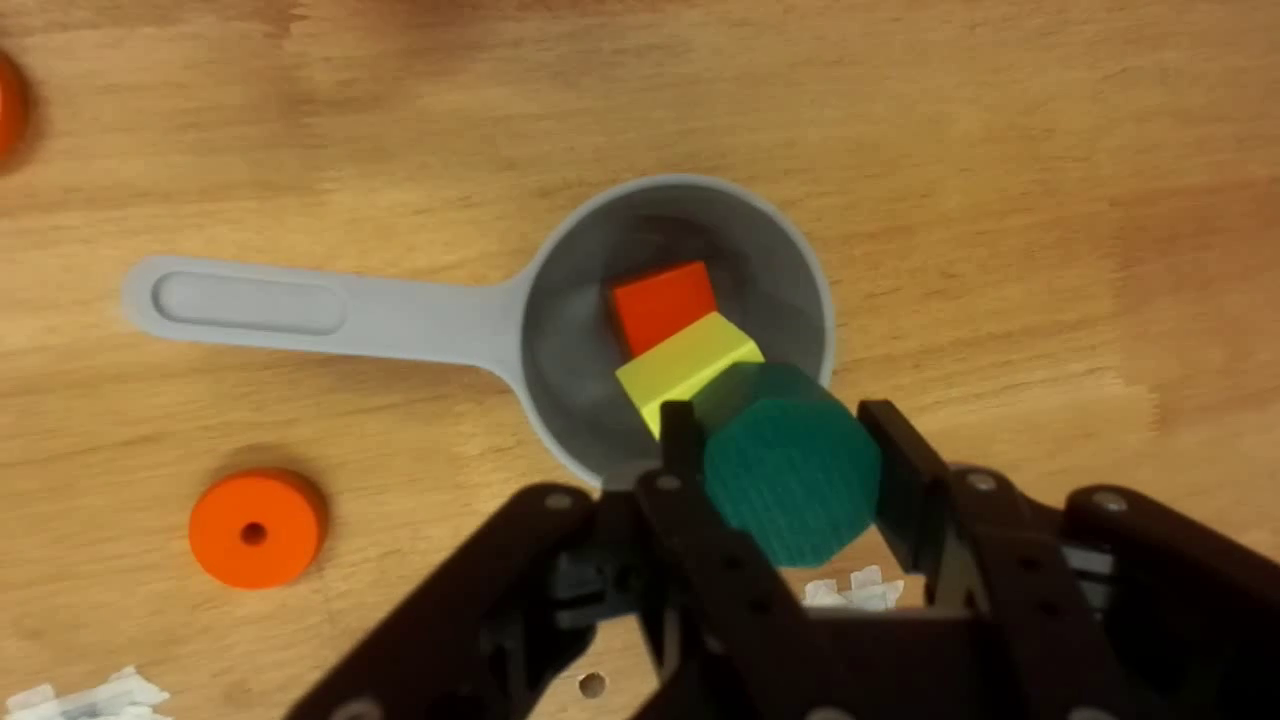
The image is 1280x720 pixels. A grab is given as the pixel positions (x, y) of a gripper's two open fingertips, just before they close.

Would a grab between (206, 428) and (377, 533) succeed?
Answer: No

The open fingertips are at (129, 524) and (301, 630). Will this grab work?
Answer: No

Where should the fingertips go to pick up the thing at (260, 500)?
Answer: [[175, 467], [348, 570]]

